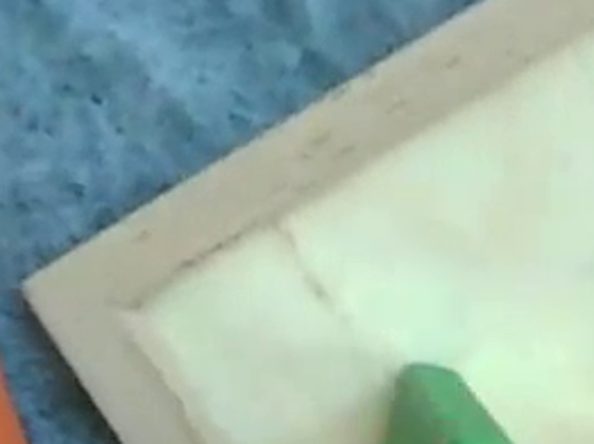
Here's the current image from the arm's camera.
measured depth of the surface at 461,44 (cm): 12.5
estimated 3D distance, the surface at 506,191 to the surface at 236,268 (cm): 3.7
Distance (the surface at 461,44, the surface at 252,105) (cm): 2.9
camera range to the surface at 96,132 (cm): 14.0
